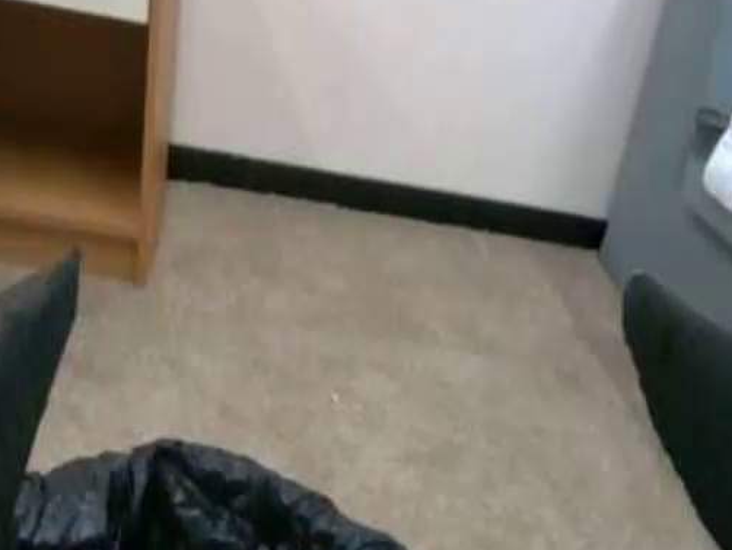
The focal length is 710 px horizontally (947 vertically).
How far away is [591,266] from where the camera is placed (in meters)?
1.36

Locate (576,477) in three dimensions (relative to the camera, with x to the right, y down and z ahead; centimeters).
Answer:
(25.0, 18.1, 87.3)

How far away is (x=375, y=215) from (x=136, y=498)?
3.379 feet

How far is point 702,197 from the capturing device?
3.521 feet

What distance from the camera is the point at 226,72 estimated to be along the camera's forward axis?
120.6cm

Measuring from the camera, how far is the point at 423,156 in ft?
4.29

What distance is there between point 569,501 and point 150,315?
54.0 cm

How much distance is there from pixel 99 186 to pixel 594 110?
2.841 feet

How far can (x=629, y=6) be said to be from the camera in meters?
1.28

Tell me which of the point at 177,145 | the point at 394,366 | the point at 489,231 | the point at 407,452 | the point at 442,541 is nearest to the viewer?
the point at 442,541

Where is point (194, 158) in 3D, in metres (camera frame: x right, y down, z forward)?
(-0.301, -0.154, 1.235)

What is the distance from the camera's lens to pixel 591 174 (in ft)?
4.50

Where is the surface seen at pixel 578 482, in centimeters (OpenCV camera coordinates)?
(25.0, 18.5, 86.9)

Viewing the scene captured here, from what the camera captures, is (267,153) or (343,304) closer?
(343,304)

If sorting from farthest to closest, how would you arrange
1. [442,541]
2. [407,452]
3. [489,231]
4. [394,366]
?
1. [489,231]
2. [394,366]
3. [407,452]
4. [442,541]

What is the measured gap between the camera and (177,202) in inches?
46.07

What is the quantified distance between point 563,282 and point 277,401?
2.072ft

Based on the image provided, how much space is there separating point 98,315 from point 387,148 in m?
0.59

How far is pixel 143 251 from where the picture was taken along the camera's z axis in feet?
3.10

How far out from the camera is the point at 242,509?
1.010 feet

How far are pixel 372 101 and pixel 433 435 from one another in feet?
1.79

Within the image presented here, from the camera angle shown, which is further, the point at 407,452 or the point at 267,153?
the point at 267,153
